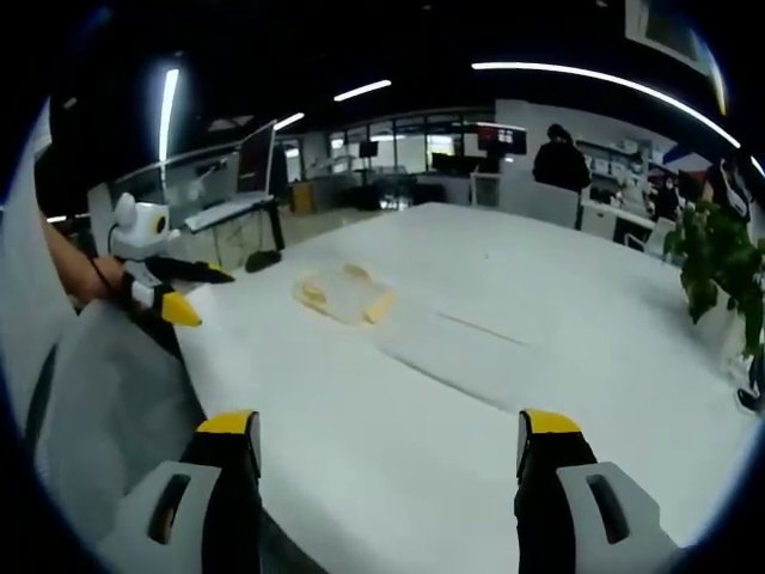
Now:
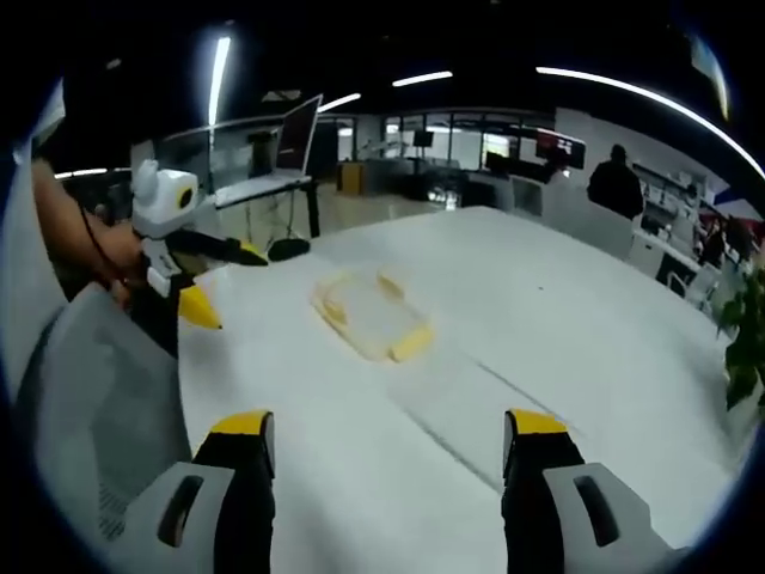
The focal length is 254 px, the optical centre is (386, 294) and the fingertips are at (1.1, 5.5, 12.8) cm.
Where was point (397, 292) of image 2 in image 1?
[363, 274]
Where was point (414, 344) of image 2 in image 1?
[384, 308]
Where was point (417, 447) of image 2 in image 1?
[403, 378]
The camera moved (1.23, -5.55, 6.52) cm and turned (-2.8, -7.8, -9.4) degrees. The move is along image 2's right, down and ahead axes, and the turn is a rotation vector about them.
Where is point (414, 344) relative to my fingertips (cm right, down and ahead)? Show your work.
In image 1: (384, 308)
Lens distortion: small
Corrected for the turn = (384, 308) rotated by (2.8, 7.8, 9.4) degrees = (417, 298)
Parallax in y = 298 − 344 = -46 px
Pixels from centre = 298 − 294 = 4 px
Depth = (focal length × move down − pixels from centre × move ahead) ÷ parallax = (254 × (-5.55) − 4 × 6.52) ÷ (-46) = (-1409.7 − 26.08) ÷ (-46) = -1435.78 ÷ (-46) = 31.2 cm
Right of the camera = (x − centre x) × depth ÷ focal length = (414 − 386) × 31.2 ÷ 254 = 3.4 cm
Down from the camera = (y − centre y) × depth ÷ focal length = (344 − 294) × 31.2 ÷ 254 = 6.1 cm
Offset = (right, down, depth) − fingertips = (3.4, 6.1, 31.2) − (1.1, 5.5, 12.8) = (2.3, 0.6, 18.4) cm
Between the fingers? no
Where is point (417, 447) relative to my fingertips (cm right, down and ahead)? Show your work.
In image 1: (403, 378)
Lens distortion: too large to triangulate
Estimated depth ≈ 19.4 cm
Right of the camera ≈ 2.8 cm
Down from the camera ≈ 13.6 cm
Offset = (right, down, depth) − fingertips = (2.8, 13.6, 19.4) − (1.1, 5.5, 12.8) = (1.7, 8.1, 6.6) cm
Between the fingers? no
